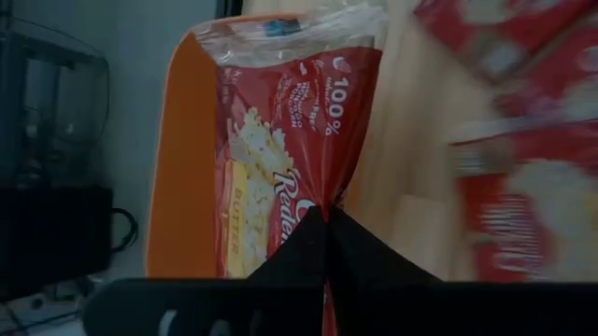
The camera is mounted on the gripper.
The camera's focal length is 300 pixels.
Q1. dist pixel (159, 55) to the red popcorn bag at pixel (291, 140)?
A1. 87.1 in

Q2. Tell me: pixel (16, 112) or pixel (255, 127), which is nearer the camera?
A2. pixel (255, 127)

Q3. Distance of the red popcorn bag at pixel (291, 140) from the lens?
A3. 4.5 in

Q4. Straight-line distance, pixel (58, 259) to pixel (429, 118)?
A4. 92.9 in

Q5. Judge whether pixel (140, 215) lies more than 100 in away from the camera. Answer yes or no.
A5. no

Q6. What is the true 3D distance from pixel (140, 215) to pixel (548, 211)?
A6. 86.0 in

